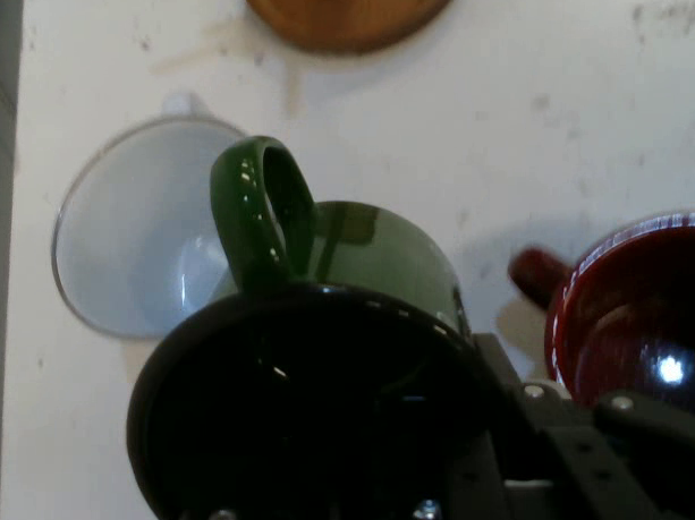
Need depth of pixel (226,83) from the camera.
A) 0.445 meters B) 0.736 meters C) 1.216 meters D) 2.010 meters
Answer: A) 0.445 meters
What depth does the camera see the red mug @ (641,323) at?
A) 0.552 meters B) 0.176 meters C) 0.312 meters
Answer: C) 0.312 meters
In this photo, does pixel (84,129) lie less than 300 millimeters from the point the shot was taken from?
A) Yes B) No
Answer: B) No
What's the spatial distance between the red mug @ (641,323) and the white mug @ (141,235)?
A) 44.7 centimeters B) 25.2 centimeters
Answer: B) 25.2 centimeters
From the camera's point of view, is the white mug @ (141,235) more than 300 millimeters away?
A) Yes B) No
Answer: A) Yes
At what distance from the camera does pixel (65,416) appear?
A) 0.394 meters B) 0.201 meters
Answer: A) 0.394 meters
